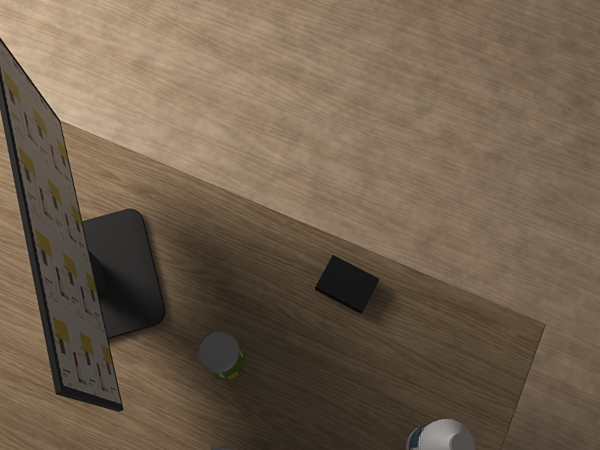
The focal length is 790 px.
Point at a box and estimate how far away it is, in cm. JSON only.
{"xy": [346, 284], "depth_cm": 135.1}
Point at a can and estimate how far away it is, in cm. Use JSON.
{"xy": [220, 355], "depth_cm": 122.2}
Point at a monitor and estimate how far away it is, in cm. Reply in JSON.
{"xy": [69, 253], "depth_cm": 112.2}
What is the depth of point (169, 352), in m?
1.346
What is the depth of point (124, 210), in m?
1.411
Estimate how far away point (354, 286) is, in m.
1.350
